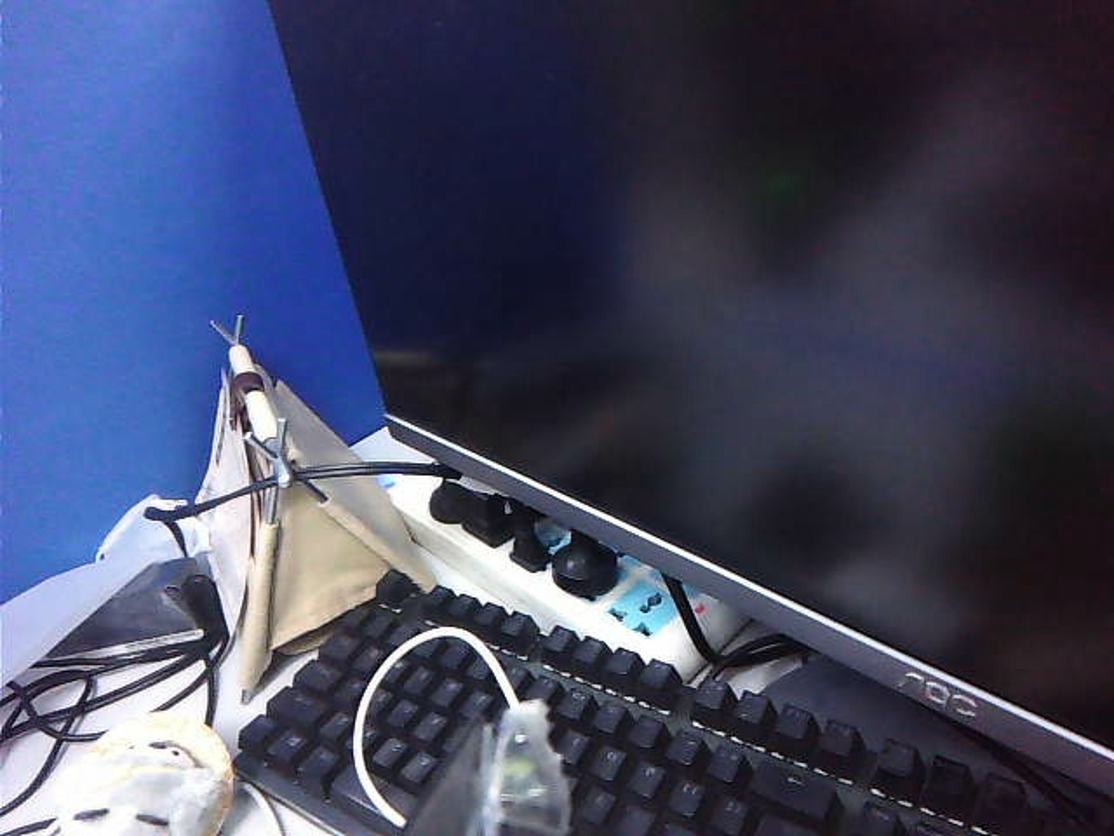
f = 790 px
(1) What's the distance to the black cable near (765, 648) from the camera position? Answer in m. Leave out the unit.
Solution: 0.411
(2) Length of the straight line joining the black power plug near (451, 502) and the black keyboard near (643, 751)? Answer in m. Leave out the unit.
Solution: 0.223
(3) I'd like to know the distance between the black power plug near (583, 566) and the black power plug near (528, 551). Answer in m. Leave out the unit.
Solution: 0.049
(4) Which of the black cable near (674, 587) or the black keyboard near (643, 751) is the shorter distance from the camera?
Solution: black keyboard
